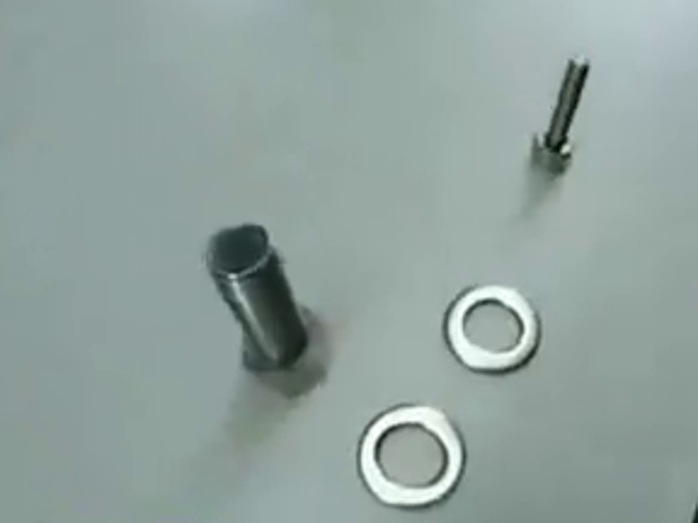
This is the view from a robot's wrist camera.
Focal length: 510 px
the table @ (61, 76) depth estimate	33.4 cm.
true distance the spot at pixel (306, 499) to the table @ (61, 76)	35.5 cm.
farther of the spot at pixel (505, 381) and the spot at pixel (517, 514)	The spot at pixel (505, 381).
the spot at pixel (149, 391) depth estimate	18.7 cm.
